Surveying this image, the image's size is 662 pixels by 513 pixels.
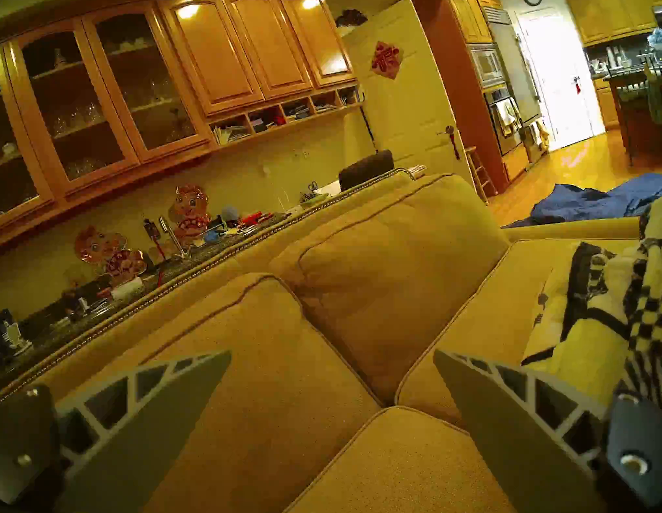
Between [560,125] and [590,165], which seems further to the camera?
[560,125]

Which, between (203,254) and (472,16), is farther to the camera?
(472,16)

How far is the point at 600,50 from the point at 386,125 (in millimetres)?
3987

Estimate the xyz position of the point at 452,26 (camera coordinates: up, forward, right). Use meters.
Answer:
(2.326, 2.927, 1.230)

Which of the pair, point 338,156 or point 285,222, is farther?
point 338,156

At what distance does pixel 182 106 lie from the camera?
5.576ft

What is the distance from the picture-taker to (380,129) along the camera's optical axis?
113.27 inches

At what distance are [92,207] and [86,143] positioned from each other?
36.2cm

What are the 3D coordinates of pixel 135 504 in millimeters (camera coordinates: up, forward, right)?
(-58, 61, -46)

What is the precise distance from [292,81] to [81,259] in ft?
5.687

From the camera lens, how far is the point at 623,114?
2569 millimetres

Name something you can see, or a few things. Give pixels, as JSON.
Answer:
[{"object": "blanket", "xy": [659, 303]}]

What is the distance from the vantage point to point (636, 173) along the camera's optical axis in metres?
2.361

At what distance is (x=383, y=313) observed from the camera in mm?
587

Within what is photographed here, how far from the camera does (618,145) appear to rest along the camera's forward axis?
3.255 metres

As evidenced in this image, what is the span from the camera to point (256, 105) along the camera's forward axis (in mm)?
1954

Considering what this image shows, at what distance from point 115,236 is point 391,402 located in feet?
5.980

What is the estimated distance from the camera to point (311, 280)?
0.587 metres
